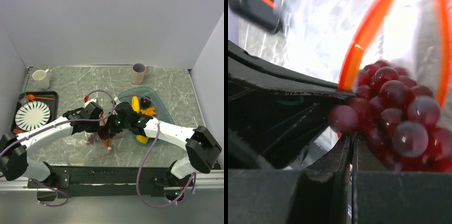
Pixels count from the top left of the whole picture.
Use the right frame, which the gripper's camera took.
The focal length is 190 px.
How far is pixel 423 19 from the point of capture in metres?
0.20

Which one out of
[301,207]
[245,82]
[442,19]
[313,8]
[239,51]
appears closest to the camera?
[301,207]

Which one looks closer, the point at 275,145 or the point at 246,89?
the point at 246,89

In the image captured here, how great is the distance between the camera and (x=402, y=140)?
0.345 feet

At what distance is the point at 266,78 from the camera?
4.17 inches

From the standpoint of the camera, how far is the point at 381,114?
0.419 ft

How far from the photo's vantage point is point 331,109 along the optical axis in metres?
0.14

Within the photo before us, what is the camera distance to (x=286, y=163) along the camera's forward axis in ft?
0.44

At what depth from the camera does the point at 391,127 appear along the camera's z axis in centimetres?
11.8

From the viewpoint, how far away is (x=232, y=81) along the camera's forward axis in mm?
88

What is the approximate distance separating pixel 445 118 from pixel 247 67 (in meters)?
0.19

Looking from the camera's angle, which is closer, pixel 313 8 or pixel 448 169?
pixel 448 169

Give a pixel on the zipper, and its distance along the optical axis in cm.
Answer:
[361, 42], 12.3 cm

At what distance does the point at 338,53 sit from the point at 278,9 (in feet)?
0.59

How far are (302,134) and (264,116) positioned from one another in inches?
1.34

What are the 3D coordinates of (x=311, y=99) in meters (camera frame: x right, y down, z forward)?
(-0.019, -0.008, 0.131)

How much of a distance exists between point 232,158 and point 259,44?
435 mm

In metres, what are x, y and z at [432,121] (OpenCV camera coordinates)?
(0.057, 0.006, 0.113)
